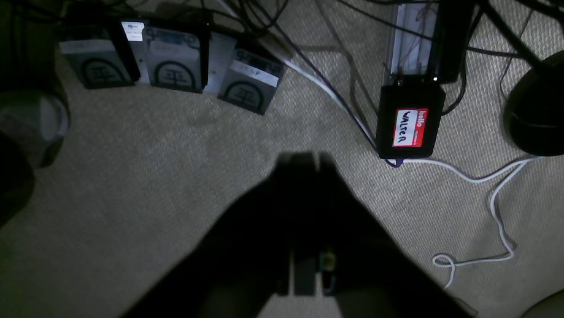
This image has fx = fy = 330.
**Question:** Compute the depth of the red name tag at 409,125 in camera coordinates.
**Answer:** The depth is 22.8 in.

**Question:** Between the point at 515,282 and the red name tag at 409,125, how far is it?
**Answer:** approx 31.2 in

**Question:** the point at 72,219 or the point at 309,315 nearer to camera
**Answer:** the point at 72,219

